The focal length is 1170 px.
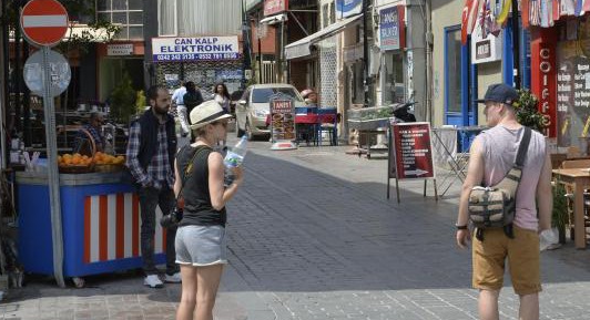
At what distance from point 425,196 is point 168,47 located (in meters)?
34.5

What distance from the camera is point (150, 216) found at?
10742 mm

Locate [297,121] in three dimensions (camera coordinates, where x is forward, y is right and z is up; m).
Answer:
(30.76, 0.07, 1.02)

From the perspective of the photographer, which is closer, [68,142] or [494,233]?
[494,233]

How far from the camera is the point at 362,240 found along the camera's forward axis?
44.1ft

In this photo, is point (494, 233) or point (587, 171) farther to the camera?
point (587, 171)

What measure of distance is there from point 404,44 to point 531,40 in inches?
306

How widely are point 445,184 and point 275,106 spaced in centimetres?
1095

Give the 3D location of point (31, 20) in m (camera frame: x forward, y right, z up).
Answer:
(10.59, -2.35, 1.25)

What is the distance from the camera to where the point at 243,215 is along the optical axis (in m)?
15.9

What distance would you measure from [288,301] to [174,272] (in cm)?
155

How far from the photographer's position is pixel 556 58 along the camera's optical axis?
61.6ft

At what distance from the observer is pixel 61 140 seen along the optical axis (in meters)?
19.9

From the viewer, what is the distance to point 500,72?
2130cm

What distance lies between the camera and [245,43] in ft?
172

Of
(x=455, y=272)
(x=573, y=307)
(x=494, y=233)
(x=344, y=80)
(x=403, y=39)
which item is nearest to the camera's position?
(x=494, y=233)

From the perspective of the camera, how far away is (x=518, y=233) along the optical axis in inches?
274

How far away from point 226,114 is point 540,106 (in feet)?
40.7

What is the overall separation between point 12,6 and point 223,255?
10137mm

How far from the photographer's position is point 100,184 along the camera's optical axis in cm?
1076

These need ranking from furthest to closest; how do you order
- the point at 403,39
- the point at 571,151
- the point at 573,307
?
the point at 403,39 > the point at 571,151 > the point at 573,307

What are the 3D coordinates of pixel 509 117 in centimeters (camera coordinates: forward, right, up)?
(709, 131, 26)
